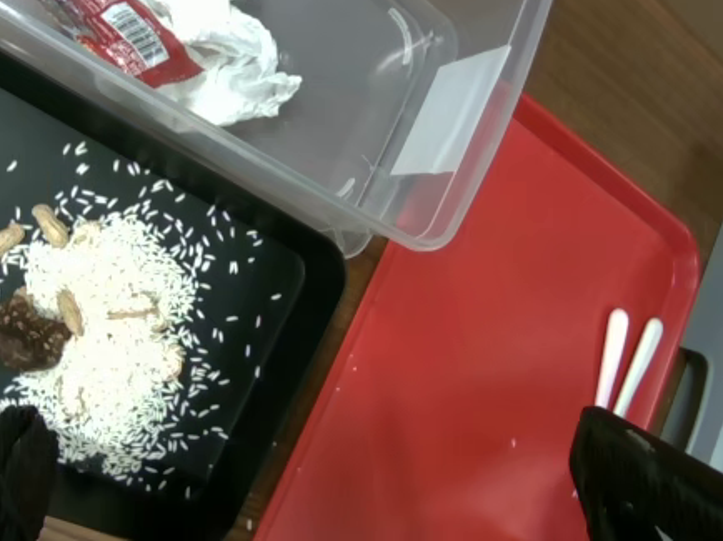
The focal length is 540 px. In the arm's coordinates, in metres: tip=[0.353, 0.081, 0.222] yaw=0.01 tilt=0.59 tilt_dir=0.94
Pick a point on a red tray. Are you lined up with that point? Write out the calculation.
Red tray: at (430, 458)
Going straight down, the gripper lands at: (162, 305)
Offset right in the picture ≈ 0.187 m
Offset up in the picture ≈ -0.116 m
Picture right, in the arm's axes = (cos(yaw), sin(yaw)) = (cos(0.01), sin(0.01)) = (1.000, 0.010)
Picture up, in the arm's axes = (-sin(yaw), cos(yaw)) = (-0.010, 1.000)
Move = offset right × picture right + offset up × picture up = 0.187 × (1.000, 0.010) + (-0.116) × (-0.010, 1.000) = (0.188, -0.114) m
New position = tip + move = (0.353, 0.081) + (0.188, -0.114) = (0.541, -0.033) m
Length of the move = √(0.188² + (-0.114)²) = 0.220 m
Lined up (within 0.02 m)? 0.220 ≥ 0.02, so no
